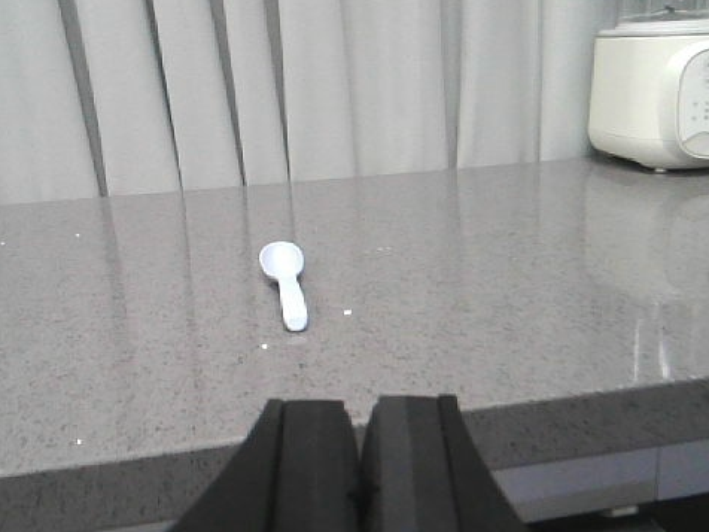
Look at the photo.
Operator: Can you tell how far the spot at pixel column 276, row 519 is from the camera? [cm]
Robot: Close to 8.8 cm.
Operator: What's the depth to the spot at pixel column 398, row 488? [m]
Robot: The camera is 0.092 m from the spot at pixel column 398, row 488.
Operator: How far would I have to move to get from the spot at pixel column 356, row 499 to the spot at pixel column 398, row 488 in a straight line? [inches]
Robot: Close to 0.2 in.
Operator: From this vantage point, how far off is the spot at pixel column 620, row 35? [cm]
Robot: The depth is 92.2 cm.
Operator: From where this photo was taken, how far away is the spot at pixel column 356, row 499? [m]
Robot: I'd say 0.093 m.
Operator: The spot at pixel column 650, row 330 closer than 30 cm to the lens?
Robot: No.
